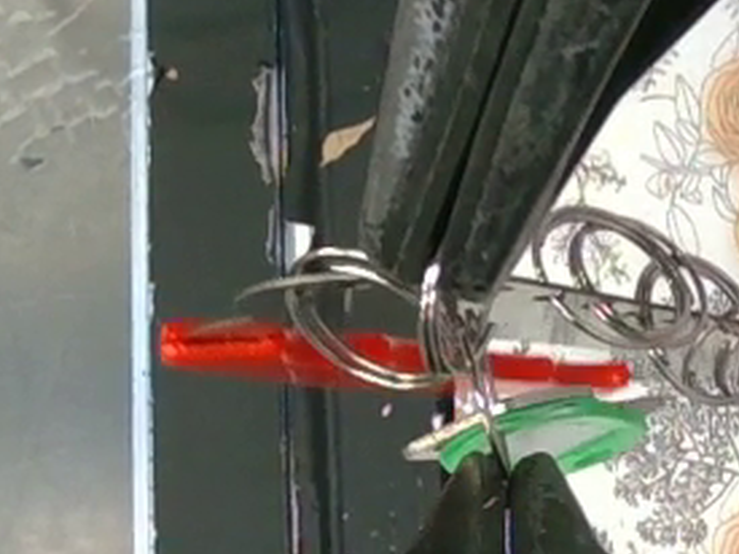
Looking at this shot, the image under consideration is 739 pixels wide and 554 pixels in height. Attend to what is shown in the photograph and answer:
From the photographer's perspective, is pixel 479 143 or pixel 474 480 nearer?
pixel 479 143

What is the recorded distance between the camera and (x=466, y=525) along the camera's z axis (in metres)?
0.11

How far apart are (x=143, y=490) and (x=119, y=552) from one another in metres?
0.03

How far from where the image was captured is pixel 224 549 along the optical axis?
436 mm

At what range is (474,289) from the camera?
12.0 cm

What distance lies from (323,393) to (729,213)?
0.16m

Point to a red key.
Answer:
[267,348]

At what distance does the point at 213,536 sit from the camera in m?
0.44

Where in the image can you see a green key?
(557, 439)

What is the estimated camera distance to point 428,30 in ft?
0.35

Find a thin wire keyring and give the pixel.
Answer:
(334, 275)

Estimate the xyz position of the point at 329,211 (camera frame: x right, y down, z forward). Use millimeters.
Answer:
(-13, -24, 438)

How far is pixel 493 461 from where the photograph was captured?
13.8 centimetres

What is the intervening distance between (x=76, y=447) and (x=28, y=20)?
0.597ft

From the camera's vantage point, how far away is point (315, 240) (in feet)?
1.44

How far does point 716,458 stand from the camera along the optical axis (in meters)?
0.36

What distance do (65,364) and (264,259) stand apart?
0.10 m

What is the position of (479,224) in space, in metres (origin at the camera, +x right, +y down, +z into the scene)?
(0.011, -0.005, 0.115)
